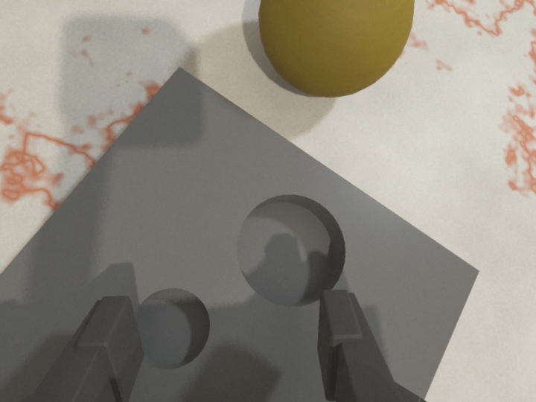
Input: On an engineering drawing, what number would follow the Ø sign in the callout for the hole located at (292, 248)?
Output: 3.7 cm
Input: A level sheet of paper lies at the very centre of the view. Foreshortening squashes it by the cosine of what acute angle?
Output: 16 deg
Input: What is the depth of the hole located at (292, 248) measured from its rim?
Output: 1.2 cm
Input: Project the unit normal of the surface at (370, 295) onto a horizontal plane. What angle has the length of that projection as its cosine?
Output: 90 deg
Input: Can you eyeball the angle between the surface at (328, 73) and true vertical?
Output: 13 deg
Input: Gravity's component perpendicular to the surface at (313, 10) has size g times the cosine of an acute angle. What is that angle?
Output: 50 deg
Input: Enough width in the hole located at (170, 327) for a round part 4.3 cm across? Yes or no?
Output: No
